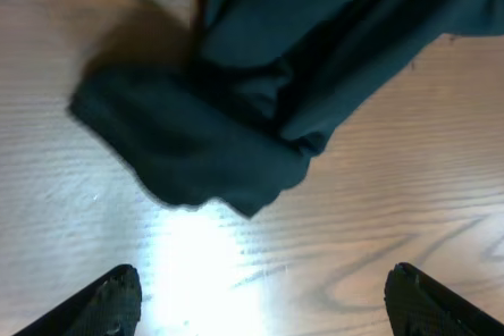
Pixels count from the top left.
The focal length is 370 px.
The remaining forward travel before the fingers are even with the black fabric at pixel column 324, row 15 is 6.1 in.
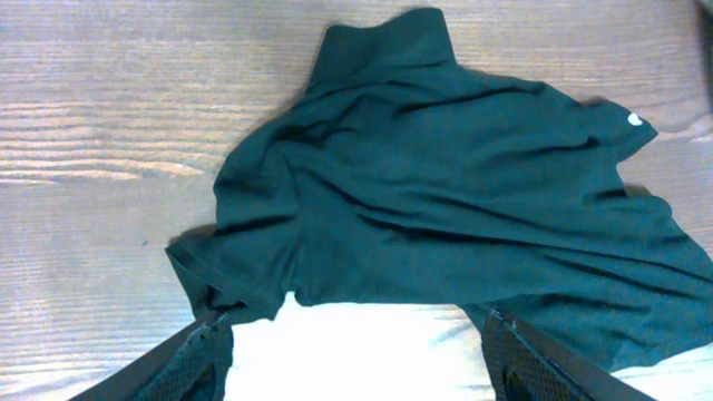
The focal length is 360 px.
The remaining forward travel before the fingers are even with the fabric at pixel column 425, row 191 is 11.0 in.
